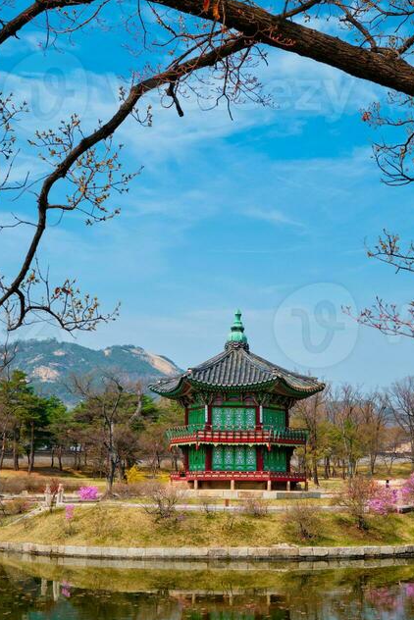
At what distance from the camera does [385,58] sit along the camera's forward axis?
412cm

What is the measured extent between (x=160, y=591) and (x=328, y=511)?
1232cm

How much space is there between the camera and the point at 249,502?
3001 cm

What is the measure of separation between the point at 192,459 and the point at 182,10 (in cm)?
3391

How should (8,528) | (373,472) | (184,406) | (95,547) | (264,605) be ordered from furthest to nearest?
(373,472) > (184,406) > (8,528) > (95,547) > (264,605)

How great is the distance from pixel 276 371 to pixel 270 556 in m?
13.8

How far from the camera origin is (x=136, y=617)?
1599cm

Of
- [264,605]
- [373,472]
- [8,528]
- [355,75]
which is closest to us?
[355,75]

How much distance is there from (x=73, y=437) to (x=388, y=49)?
6842 cm

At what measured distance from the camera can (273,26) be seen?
407cm

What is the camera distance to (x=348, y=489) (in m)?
30.9

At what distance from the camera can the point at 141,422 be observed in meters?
68.9

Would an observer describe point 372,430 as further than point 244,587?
Yes

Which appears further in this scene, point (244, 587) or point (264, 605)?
point (244, 587)

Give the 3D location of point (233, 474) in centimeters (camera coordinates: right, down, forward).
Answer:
(133, 808, 3514)

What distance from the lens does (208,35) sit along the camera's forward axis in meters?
4.19

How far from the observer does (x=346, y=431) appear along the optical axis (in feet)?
202

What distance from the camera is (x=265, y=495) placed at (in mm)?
32887

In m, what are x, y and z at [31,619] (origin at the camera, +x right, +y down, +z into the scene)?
(-3.88, 6.86, 15.85)

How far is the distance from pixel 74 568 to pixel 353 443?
42734 mm

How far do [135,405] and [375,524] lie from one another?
4232cm

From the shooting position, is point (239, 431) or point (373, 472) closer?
point (239, 431)

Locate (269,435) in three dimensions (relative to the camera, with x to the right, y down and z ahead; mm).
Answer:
(3070, 6173, 35259)
